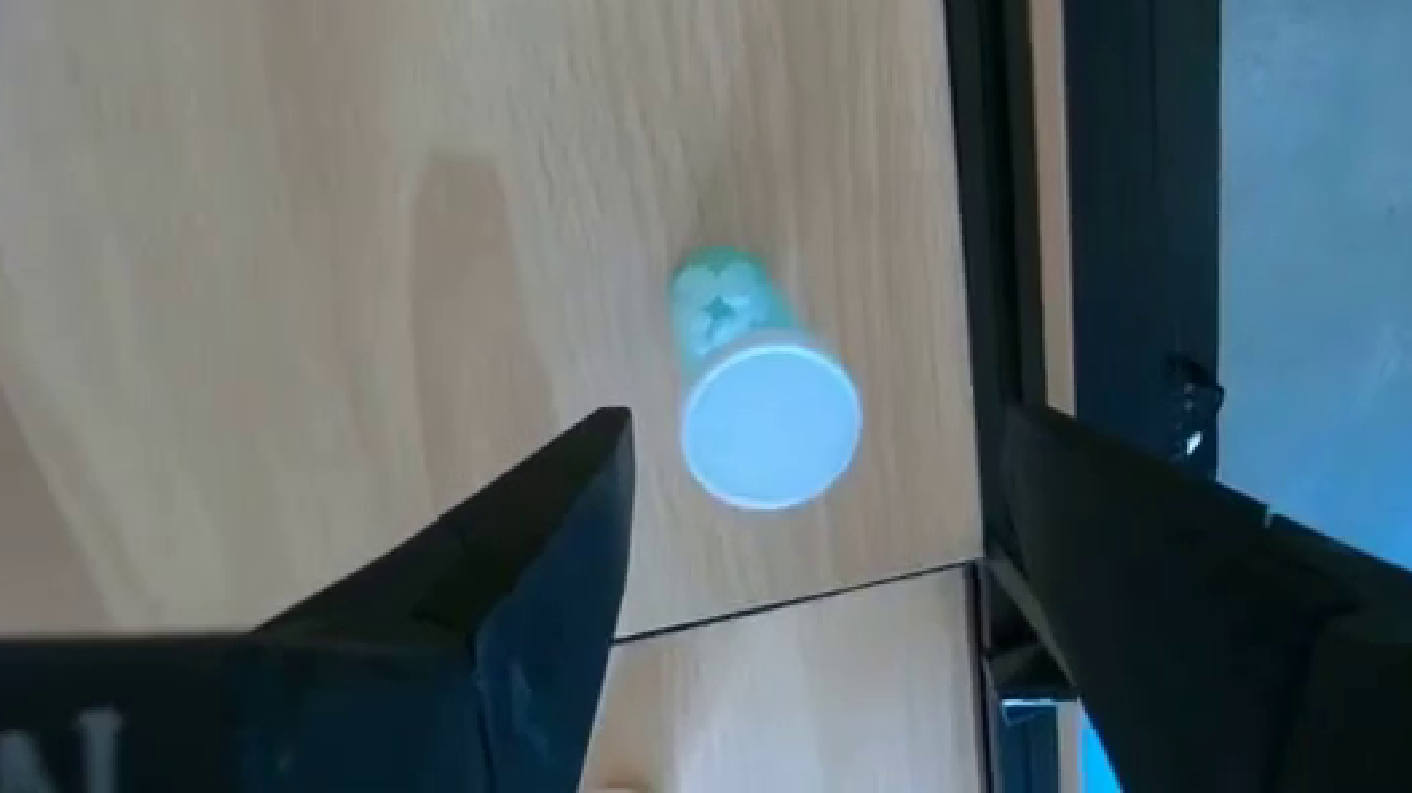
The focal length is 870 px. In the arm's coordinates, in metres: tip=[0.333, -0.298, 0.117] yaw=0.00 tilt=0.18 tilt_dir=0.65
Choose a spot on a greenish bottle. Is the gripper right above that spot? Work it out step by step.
Greenish bottle: pixel (762, 397)
Where the gripper would land: (791, 413)
Gap right in the picture ≈ -0.004 m
Gap up in the picture ≈ 0.003 m
Picture right, in the arm's axes = (cos(yaw), sin(yaw)) = (cos(0.00), sin(0.00)) = (1.000, 0.000)
Picture up, in the arm's axes = (-sin(yaw), cos(yaw)) = (0.000, 1.000)
Move = gap right × picture right + gap up × picture up = -0.004 × (1.000, 0.000) + 0.003 × (0.000, 1.000) = (-0.004, 0.003) m
New position = tip + move = (0.333, -0.298) + (-0.004, 0.003) = (0.329, -0.295) m
Distance to move = √((-0.004)² + 0.003²) = 0.005 m
Lined up (within 0.02 m)? 0.005 < 0.02, so yes
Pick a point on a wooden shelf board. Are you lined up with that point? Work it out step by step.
Wooden shelf board: pixel (279, 148)
Where the gripper would land: (791, 413)
Gap right in the picture ≈ -0.084 m
Gap up in the picture ≈ 0.034 m
Picture right, in the arm's axes = (cos(yaw), sin(yaw)) = (cos(0.00), sin(0.00)) = (1.000, 0.000)
Picture up, in the arm's axes = (-sin(yaw), cos(yaw)) = (0.000, 1.000)
Move = gap right × picture right + gap up × picture up = -0.084 × (1.000, 0.000) + 0.034 × (0.000, 1.000) = (-0.084, 0.034) m
New position = tip + move = (0.333, -0.298) + (-0.084, 0.034) = (0.249, -0.264) m
Distance to move = √((-0.084)² + 0.034²) = 0.091 m
Lined up (within 0.02 m)? 0.091 ≥ 0.02, so no
